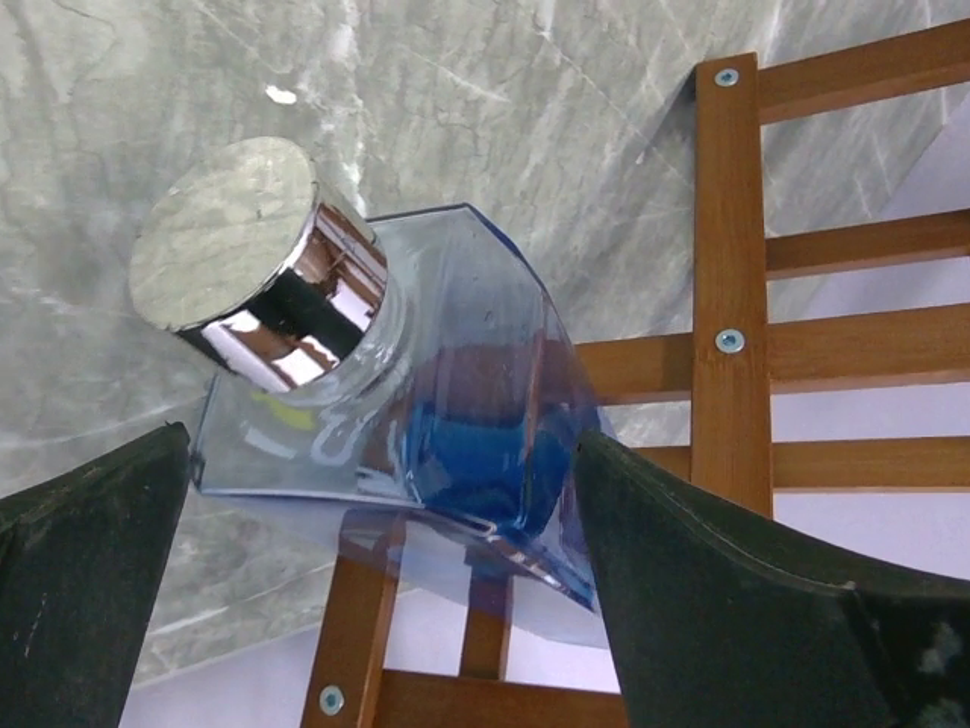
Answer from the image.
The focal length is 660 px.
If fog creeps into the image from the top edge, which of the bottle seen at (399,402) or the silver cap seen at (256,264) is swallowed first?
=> the silver cap
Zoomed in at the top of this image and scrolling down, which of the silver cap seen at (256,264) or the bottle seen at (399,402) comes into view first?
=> the silver cap
